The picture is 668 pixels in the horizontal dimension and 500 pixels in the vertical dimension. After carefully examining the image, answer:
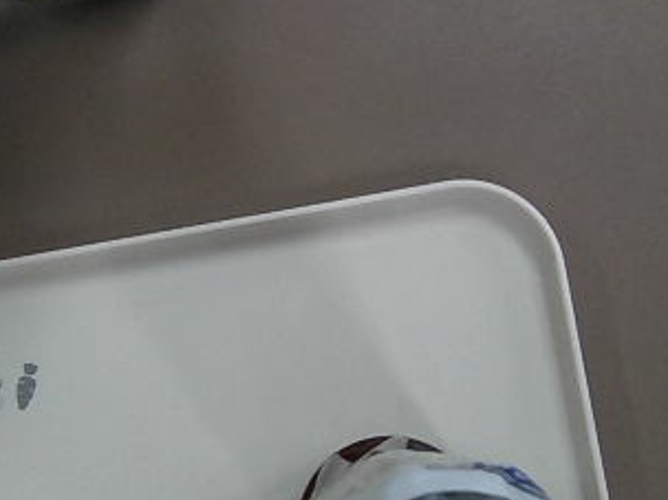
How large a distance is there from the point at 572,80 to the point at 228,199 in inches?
5.11

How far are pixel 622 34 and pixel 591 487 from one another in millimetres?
161

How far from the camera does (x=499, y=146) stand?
0.37 metres

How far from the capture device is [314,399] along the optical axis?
1.184 ft

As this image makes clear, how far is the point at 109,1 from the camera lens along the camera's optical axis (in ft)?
1.24

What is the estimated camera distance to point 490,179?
37.0 centimetres

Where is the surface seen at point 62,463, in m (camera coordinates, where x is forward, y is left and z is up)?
(0.359, 0.098, -0.077)

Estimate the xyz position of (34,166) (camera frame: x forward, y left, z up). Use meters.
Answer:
(0.371, 0.110, 0.031)

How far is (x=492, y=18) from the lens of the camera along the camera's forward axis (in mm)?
377

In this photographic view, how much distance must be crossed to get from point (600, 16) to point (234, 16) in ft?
0.43

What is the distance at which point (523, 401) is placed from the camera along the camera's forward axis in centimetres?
36.0

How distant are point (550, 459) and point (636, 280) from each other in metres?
0.07

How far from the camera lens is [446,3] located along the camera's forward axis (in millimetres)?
378

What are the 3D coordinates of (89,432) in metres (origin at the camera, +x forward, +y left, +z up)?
(0.360, 0.088, -0.066)

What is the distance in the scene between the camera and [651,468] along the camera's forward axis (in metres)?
0.36

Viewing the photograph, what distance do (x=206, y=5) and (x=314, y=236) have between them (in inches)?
3.69

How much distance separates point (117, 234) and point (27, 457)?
87 millimetres

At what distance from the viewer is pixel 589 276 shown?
1.201 ft
